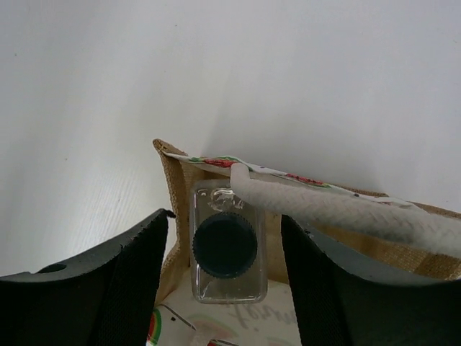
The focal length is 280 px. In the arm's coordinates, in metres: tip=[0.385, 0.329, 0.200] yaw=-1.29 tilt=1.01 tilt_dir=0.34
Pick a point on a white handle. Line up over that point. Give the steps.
White handle: pixel (324, 209)
Spot straight below the gripper: (223, 213)
Offset right in the picture ≈ 0.045 m
Offset up in the picture ≈ 0.003 m
Picture right, in the arm's axes = (cos(yaw), sin(yaw)) = (cos(-1.29), sin(-1.29)) = (0.277, -0.961)
Picture up, in the arm's axes = (-sin(yaw), cos(yaw)) = (0.961, 0.277)
Move = offset right × picture right + offset up × picture up = 0.045 × (0.277, -0.961) + 0.003 × (0.961, 0.277) = (0.015, -0.042) m
Goal = tip + move = (0.385, 0.329) + (0.015, -0.042) = (0.400, 0.287) m
Length of the move = √(0.015² + (-0.042)²) = 0.045 m
Lined up already (within 0.02 m)? 0.045 ≥ 0.02, so no
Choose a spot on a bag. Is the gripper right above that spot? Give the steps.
Bag: pixel (173, 173)
Spot straight below the gripper: (223, 213)
Offset right in the picture ≈ -0.036 m
Offset up in the picture ≈ 0.026 m
Picture right, in the arm's axes = (cos(yaw), sin(yaw)) = (cos(-1.29), sin(-1.29)) = (0.277, -0.961)
Picture up, in the arm's axes = (-sin(yaw), cos(yaw)) = (0.961, 0.277)
Move = offset right × picture right + offset up × picture up = -0.036 × (0.277, -0.961) + 0.026 × (0.961, 0.277) = (0.015, 0.042) m
Goal = tip + move = (0.385, 0.329) + (0.015, 0.042) = (0.400, 0.371) m
Length of the move = √(0.015² + 0.042²) = 0.045 m
Lined up (within 0.02 m)? 0.045 ≥ 0.02, so no
